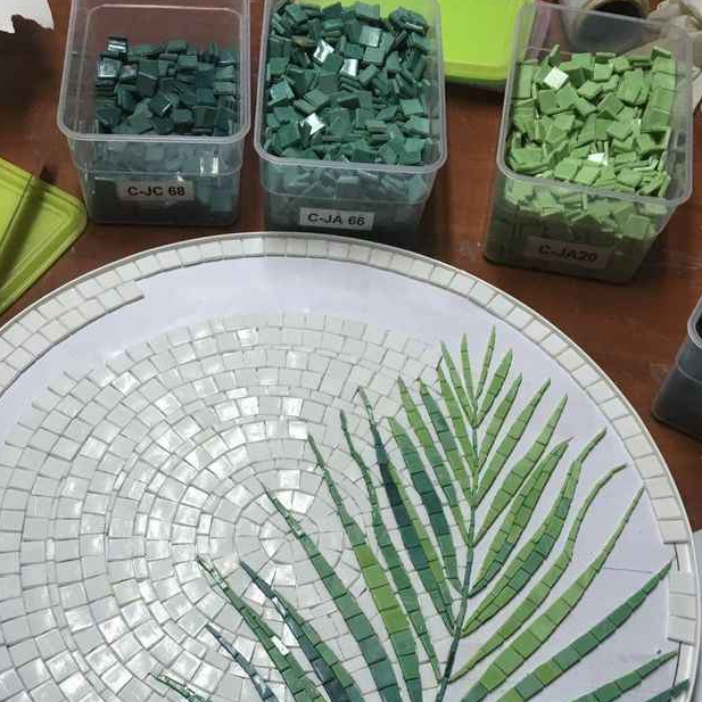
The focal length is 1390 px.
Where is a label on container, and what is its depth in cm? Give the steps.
Position in the image: (567, 253)
Opposite edges: (526, 247), (609, 258)
Apparent span = √((609 - 526)² + (258 - 247)²) = 84 px
Physical span ≈ 5.5 cm
Depth = focal length · physical span / apparent span = 1390 · 5.5 / 84 = 91.0 cm
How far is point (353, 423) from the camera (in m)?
0.851
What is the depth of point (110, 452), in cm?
83.7
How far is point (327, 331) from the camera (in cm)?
88.0
